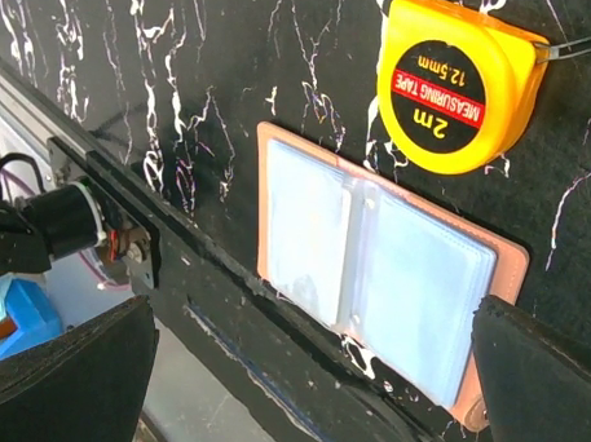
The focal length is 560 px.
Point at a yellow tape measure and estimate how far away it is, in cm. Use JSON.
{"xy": [461, 67], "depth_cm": 18.5}
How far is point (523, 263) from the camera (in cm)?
21.5
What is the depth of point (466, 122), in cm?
19.1
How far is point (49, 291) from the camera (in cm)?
83.3
